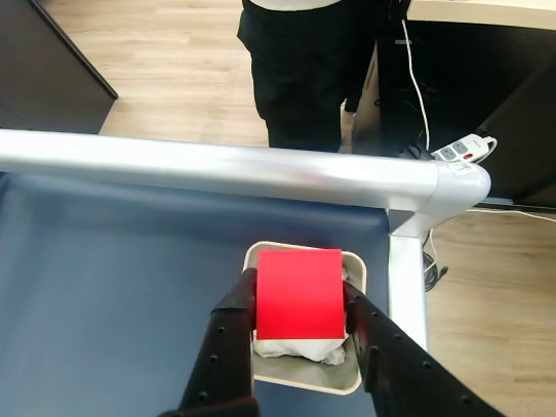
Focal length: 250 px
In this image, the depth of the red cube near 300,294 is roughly 11 cm.
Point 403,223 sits 21 cm from the camera.
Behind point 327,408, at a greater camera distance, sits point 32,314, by 5 cm.
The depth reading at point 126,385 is 21 cm.
